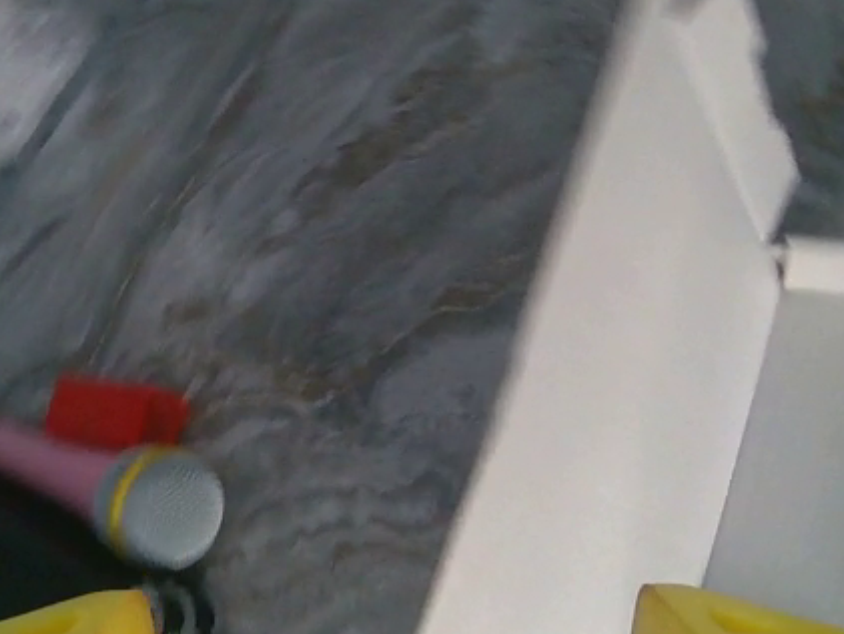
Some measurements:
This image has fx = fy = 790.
Which half of the frame is the worse place to drop a tool that must not touch the pink-handled microphone, left or right?
left
When laying out callouts, which side of the pink-handled microphone, right or left, is farther from the gripper?
left
One statement says the small red block at column 97, row 414 is right of the image centre; another says it is left. Which should be accepted, the second or the first?
the second
Where should a robot be, left or right of the small red block at column 97, row 414, to push it away from the side edge of the picture it's nearest?
left
